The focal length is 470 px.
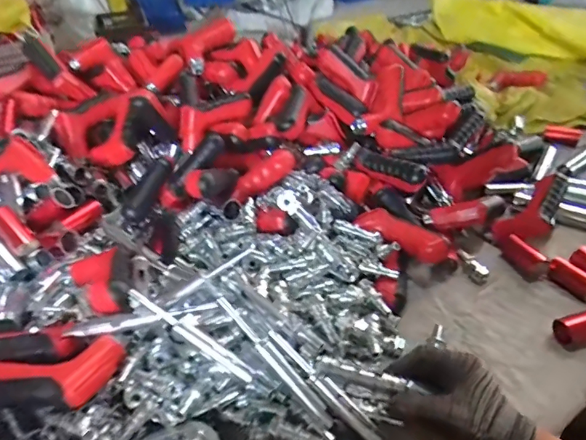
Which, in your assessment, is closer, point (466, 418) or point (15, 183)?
point (466, 418)

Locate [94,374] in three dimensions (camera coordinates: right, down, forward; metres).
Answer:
(-0.183, 0.142, 0.430)

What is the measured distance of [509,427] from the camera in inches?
15.09

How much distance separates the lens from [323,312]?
19.19 inches

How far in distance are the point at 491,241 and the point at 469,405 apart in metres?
0.332

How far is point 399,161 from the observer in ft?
2.217

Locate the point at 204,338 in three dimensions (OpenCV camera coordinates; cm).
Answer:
(-8.5, 11.3, 44.6)

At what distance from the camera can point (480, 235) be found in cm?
67.7

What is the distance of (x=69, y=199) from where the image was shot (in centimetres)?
60.9

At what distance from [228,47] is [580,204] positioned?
2.223 ft

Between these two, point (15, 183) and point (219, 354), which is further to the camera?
point (15, 183)

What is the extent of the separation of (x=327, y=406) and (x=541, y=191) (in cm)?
46.6

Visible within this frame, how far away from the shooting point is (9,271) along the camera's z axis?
1.852ft

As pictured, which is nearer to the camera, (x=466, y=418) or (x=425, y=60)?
(x=466, y=418)

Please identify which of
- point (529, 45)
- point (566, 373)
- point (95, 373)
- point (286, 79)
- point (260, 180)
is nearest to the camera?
point (95, 373)

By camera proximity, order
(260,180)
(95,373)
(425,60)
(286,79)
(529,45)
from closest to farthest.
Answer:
1. (95,373)
2. (260,180)
3. (286,79)
4. (425,60)
5. (529,45)

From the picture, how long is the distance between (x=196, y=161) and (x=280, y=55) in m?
0.282

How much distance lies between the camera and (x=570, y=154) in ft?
2.771

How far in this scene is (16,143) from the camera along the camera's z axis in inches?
23.94

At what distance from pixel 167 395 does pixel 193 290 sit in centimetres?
10.8

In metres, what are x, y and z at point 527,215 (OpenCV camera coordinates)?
(0.350, -0.006, 0.695)

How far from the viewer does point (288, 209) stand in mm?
592

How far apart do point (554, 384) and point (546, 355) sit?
35 millimetres
